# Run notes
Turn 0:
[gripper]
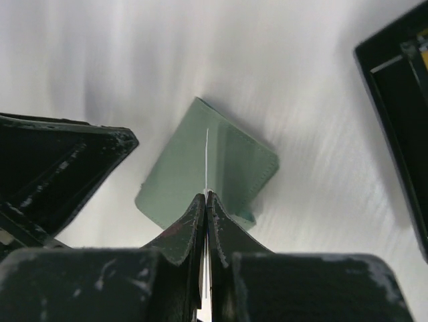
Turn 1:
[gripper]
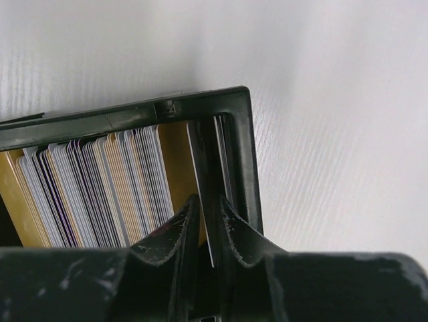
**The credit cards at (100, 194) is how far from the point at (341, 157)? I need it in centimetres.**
17.5

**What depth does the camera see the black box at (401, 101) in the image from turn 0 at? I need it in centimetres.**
12.1

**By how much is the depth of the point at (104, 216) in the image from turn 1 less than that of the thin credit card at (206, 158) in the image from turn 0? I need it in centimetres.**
4.6

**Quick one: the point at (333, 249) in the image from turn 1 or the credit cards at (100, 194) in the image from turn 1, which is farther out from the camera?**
point at (333, 249) in the image from turn 1

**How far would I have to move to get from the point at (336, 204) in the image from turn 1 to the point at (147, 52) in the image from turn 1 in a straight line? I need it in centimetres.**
18.5

